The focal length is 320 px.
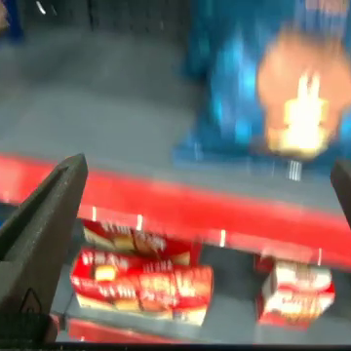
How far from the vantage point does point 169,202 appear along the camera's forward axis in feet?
0.962

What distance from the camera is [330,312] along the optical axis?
638 mm

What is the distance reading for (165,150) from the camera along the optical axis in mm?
319

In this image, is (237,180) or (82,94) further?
(82,94)

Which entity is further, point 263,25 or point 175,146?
point 175,146

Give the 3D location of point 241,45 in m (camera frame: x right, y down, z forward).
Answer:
(0.056, -0.110, 0.265)

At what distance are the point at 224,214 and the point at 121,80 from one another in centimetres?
22.3

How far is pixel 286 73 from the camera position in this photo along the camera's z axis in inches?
10.37

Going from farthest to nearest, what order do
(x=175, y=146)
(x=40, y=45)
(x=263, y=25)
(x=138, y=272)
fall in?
(x=138, y=272)
(x=40, y=45)
(x=175, y=146)
(x=263, y=25)

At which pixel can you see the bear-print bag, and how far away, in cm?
[297, 88], 26.6 cm

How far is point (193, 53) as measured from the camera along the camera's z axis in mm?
398

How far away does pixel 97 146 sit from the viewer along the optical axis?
0.314 meters

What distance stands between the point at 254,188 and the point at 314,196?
58 millimetres

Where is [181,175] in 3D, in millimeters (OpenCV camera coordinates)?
(6, 1, 297)

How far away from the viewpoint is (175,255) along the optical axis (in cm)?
62.9

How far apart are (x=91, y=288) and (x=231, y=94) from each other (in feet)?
1.449

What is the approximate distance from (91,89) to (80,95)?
17 mm

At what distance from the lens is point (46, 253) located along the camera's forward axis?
9.2 cm
